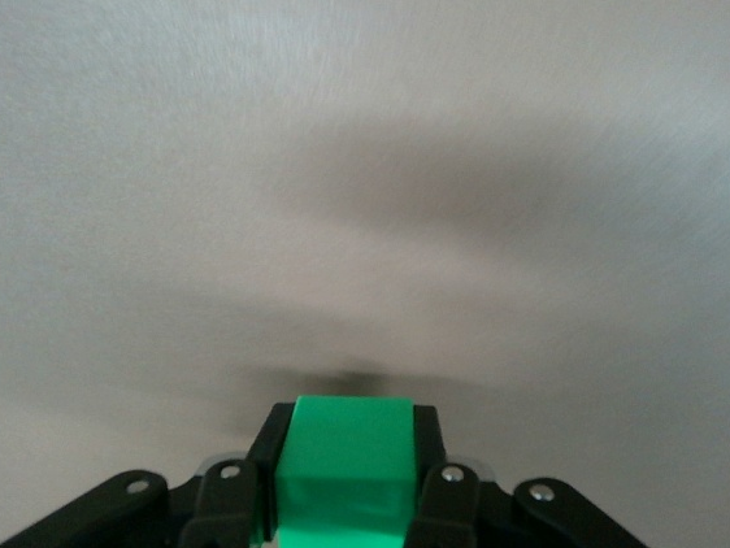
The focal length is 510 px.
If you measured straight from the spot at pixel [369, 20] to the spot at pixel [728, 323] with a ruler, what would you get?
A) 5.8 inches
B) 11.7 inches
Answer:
A
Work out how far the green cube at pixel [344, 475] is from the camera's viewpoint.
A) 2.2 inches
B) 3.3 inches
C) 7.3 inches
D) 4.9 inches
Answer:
D
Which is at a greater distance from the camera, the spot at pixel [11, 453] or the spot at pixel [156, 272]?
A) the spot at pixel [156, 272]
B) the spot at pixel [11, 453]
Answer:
B
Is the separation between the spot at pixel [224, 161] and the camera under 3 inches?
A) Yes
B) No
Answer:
B
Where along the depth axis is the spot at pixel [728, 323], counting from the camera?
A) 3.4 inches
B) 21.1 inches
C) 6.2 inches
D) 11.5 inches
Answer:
C
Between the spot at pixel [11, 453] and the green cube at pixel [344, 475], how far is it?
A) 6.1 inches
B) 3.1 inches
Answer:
A
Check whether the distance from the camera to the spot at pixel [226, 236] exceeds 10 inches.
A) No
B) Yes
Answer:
A
